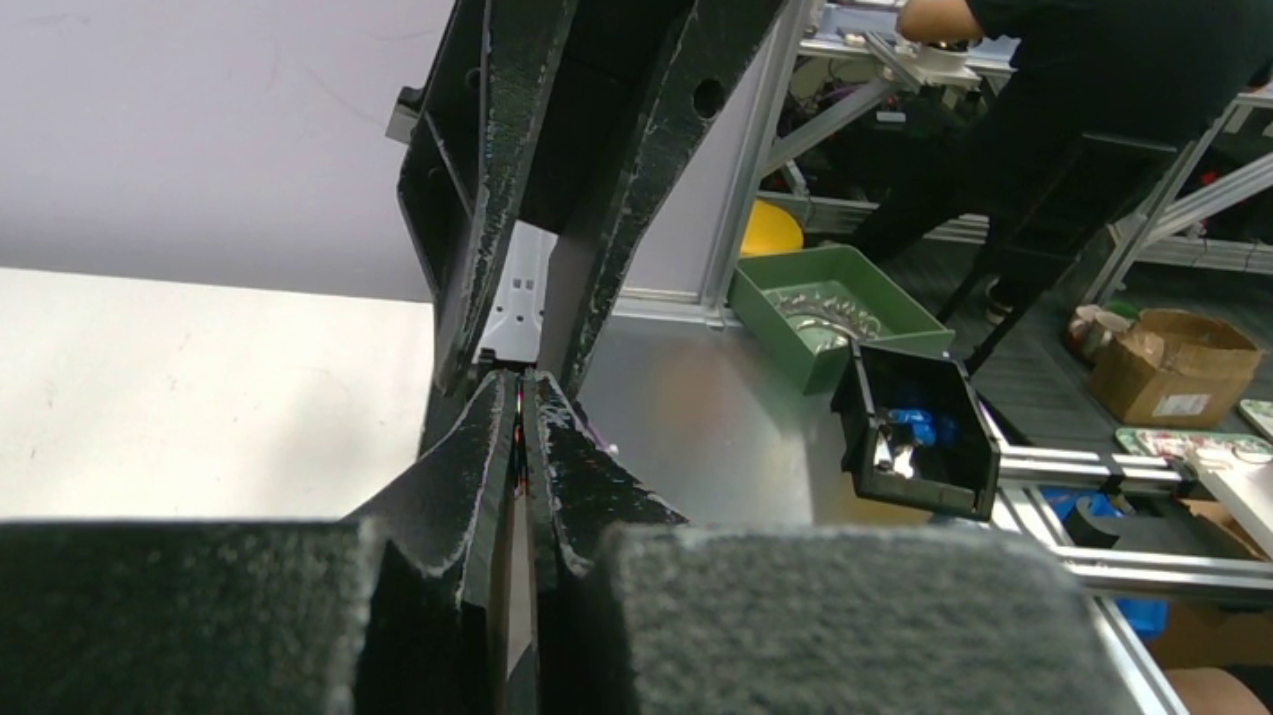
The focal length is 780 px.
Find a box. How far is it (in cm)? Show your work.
Pixel: (1169, 379)
Endpoints: (1114, 342), (1236, 403)
Apparent span = √((1236 - 1114)² + (403 - 342)²) = 136 px
Physical span ≈ 39.4 cm
Distance from the camera = focal length × physical span / apparent span = 780 × 39.4 / 136 = 226.0 cm
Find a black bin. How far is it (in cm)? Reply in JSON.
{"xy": [895, 384], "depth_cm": 85.2}
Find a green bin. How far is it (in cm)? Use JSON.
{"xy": [832, 266], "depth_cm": 105.3}
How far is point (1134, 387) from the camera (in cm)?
218.7
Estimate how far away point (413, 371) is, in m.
0.845
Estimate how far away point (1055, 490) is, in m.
0.803
